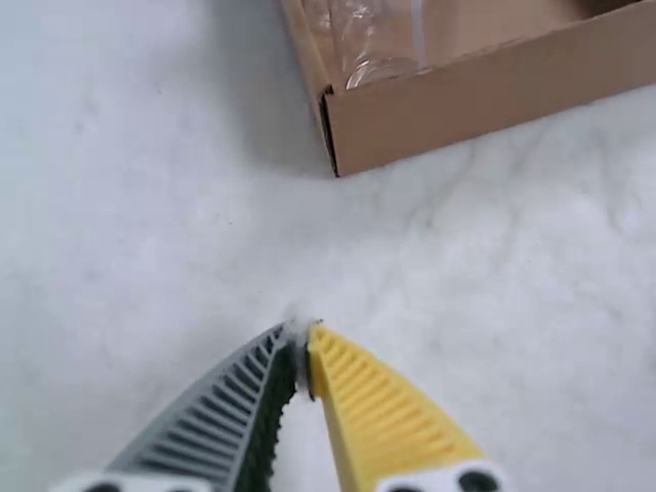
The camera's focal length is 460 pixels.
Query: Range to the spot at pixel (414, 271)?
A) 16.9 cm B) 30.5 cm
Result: A)
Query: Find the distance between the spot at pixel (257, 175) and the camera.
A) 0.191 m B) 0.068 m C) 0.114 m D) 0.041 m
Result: A)
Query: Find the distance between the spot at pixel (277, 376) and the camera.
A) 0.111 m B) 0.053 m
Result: A)
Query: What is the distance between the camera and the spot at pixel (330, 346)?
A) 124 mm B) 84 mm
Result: A)
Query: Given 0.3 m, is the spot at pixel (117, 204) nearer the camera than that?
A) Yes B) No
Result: A)
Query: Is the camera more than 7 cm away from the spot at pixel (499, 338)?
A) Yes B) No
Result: A)
